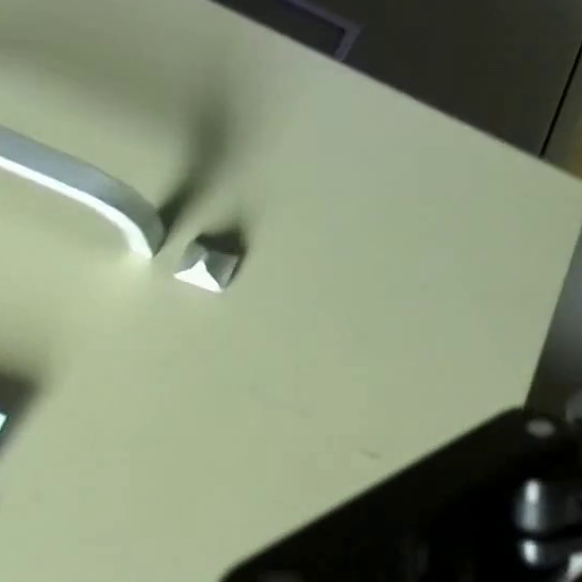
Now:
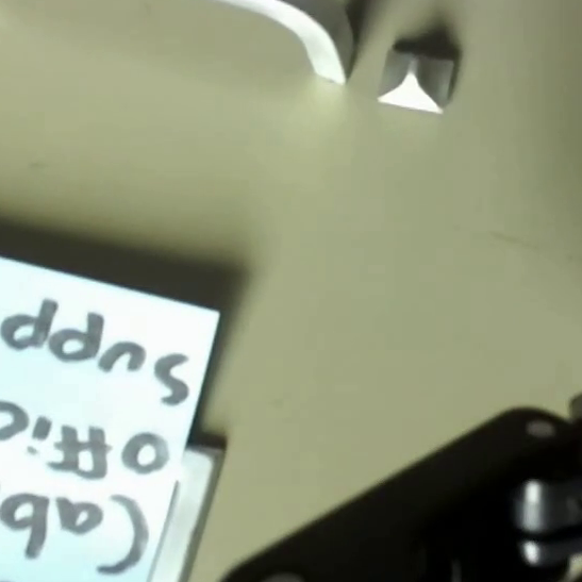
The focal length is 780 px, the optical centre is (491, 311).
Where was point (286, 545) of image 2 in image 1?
on the gripper
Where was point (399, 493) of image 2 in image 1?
on the gripper
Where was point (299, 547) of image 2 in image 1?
on the gripper
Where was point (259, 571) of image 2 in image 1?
on the gripper
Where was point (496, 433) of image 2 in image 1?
on the gripper
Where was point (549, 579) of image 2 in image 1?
on the gripper
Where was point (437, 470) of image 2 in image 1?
on the gripper
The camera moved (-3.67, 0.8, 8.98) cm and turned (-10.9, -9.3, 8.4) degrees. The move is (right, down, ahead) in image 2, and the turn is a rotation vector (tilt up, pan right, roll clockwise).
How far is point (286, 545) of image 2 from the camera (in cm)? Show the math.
Match in image 1: it moves with the camera, so can't triangulate
Depth ≈ 9.2 cm
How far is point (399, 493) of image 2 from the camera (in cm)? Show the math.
Match in image 1: it moves with the camera, so can't triangulate
Depth ≈ 10.4 cm
